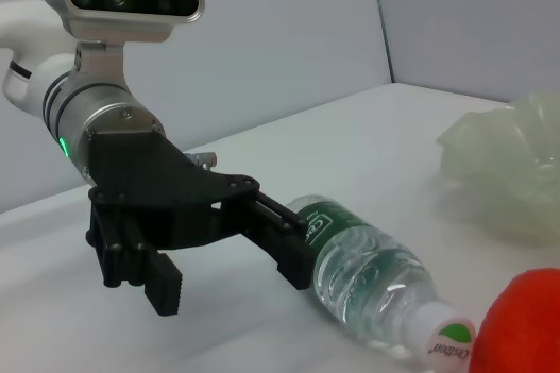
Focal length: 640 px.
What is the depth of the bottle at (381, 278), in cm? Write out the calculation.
Physical span: about 6.0 cm
Opposite edges: (340, 320), (409, 251)
Span in pixels = sqrt((409 - 340)^2 + (320 - 251)^2) = 98 px
Depth = focal length * physical span / span in pixels = 640 * 6.0 / 98 = 39.2 cm
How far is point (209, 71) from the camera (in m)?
0.91
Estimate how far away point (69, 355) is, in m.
0.47
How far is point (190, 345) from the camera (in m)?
0.44
